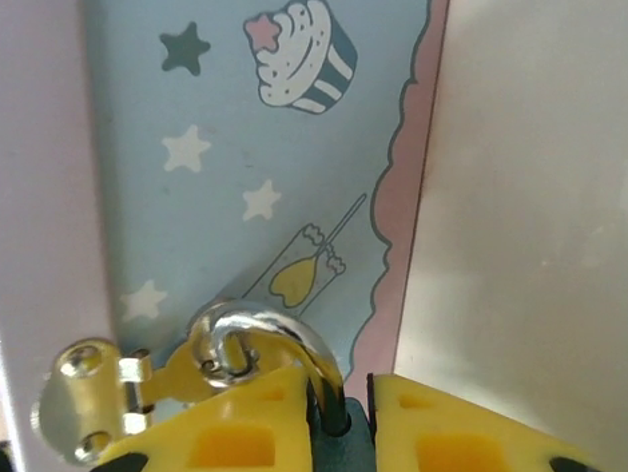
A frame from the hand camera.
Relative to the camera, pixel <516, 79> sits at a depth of 0.079 metres.
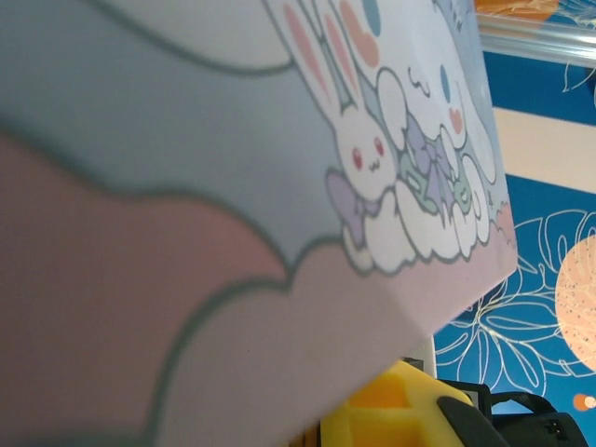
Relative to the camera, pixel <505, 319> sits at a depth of 0.607 metres.
